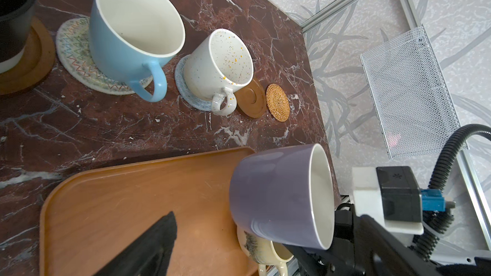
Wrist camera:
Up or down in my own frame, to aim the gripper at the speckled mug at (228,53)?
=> up
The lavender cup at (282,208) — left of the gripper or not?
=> No
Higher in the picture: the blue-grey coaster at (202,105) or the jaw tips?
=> The blue-grey coaster at (202,105)
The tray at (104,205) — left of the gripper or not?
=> Yes
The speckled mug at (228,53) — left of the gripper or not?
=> Yes
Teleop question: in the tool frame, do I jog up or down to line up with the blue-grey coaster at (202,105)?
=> down
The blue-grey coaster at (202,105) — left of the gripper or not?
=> Yes
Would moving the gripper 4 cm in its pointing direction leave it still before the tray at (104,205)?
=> Yes
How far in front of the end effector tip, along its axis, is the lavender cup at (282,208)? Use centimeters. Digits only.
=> 4.8
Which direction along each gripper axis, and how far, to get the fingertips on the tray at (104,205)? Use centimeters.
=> left by 18.5, down by 9.3, forward by 9.2
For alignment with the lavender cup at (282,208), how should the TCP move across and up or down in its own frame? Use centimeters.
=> right by 1.5, down by 4.5
